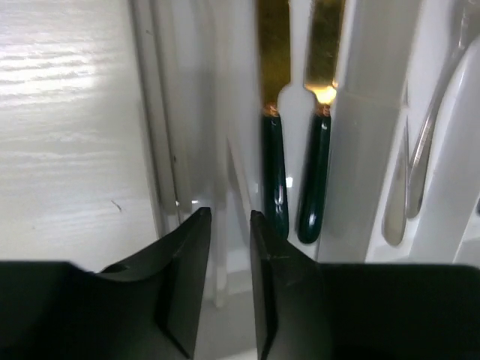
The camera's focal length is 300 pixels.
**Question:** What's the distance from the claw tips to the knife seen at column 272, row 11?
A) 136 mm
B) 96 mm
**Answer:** B

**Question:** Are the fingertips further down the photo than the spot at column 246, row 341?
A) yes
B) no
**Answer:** B

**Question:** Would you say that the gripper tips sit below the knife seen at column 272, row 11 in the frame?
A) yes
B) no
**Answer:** A

